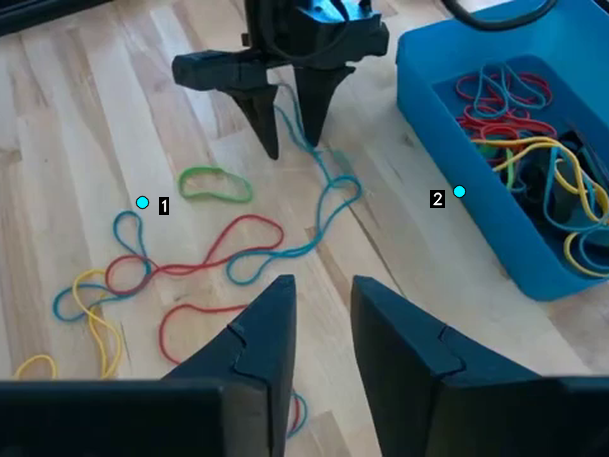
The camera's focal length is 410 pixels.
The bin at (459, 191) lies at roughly three hundred fifty-one millimetres from the camera.
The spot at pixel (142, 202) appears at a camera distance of three hundred seventy-two millimetres.
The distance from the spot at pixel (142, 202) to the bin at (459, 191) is two hundred seventy-eight millimetres.
